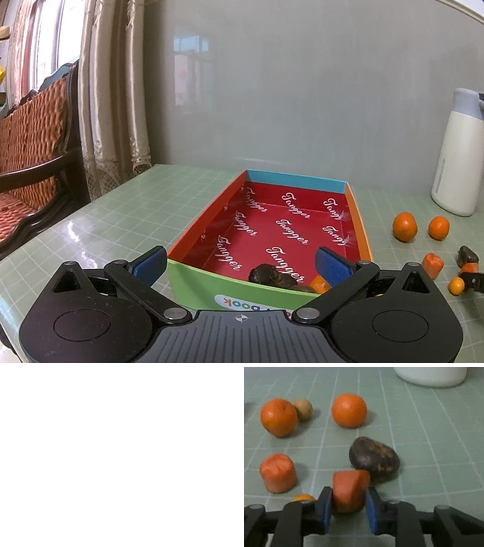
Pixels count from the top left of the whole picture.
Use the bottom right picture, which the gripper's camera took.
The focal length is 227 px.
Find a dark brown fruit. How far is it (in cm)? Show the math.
Pixel: (374, 459)
Edges: (352, 442), (395, 475)
Apparent size = √((395 − 352)² + (475 − 442)²) = 54 px
Real size ≈ 4.3 cm
Distance = focal length × real size / apparent size = 227 × 4.3 / 54 = 18.1 cm
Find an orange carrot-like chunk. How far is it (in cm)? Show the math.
Pixel: (348, 489)
Edges: (351, 470), (351, 512)
Apparent size = 512 − 470 = 42 px
Real size ≈ 2.7 cm
Distance = focal length × real size / apparent size = 227 × 2.7 / 42 = 14.6 cm
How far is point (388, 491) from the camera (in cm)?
17.5
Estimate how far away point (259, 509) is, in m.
0.09
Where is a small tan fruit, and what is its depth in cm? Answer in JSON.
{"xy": [303, 409], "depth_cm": 25.9}
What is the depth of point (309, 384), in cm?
35.9
